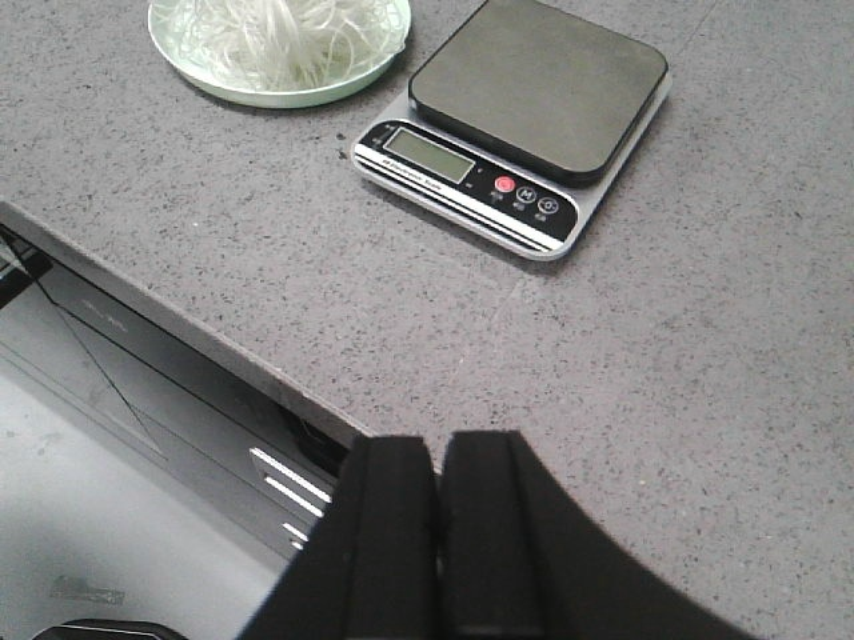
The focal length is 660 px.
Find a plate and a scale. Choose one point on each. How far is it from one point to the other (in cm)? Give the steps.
Plate: pixel (196, 74), depth: about 43.5 cm
Scale: pixel (509, 136), depth: about 39.7 cm
Offset in the image plane: about 20.7 cm
Depth offset = 43.5 - 39.7 = 3.8 cm
Distance = sqrt(offset in the image plane^2 + depth offset^2) = sqrt(20.7^2 + 3.8^2) = 21.0 cm
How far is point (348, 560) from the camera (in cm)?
7.8
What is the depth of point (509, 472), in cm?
9.9
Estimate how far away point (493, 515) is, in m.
0.089
